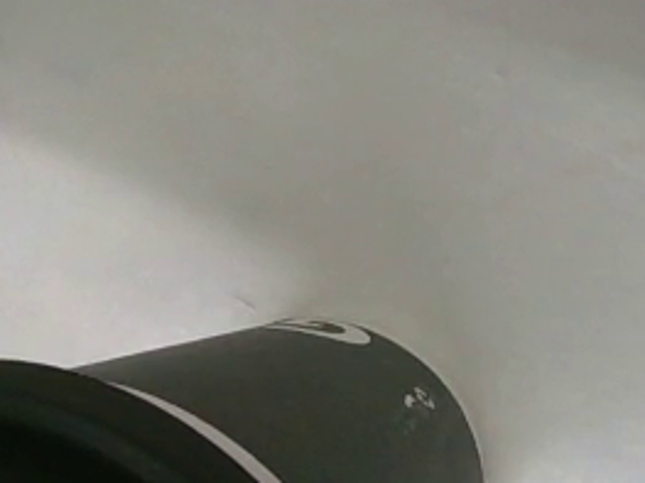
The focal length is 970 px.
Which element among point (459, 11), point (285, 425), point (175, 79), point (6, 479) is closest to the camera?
point (6, 479)

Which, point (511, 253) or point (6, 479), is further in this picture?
point (511, 253)

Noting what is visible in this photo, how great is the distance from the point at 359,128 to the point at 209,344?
0.062 meters

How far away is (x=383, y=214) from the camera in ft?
0.648

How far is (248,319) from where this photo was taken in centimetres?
21.1

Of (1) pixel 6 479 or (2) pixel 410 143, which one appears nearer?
(1) pixel 6 479

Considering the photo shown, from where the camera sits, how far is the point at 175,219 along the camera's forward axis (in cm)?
21.5

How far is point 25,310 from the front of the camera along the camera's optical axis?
9.18 inches

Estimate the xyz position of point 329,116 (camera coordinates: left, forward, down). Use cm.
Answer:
(-0.1, 19.9, -2.5)

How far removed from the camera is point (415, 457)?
150 millimetres

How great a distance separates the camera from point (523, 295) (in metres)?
0.189

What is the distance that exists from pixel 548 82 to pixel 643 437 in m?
0.068

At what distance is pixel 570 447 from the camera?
190 mm

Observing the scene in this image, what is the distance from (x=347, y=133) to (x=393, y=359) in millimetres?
47

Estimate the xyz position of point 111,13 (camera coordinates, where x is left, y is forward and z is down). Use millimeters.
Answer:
(47, 214, -50)

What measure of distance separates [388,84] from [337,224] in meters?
0.029

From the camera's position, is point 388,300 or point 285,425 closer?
point 285,425

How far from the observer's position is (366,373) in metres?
0.162

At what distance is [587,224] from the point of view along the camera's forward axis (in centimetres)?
18.4

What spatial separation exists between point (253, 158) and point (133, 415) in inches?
4.45

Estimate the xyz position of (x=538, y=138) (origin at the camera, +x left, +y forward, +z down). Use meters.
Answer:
(-0.039, 0.185, -0.018)

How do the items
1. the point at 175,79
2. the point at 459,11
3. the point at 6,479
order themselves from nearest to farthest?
the point at 6,479
the point at 459,11
the point at 175,79
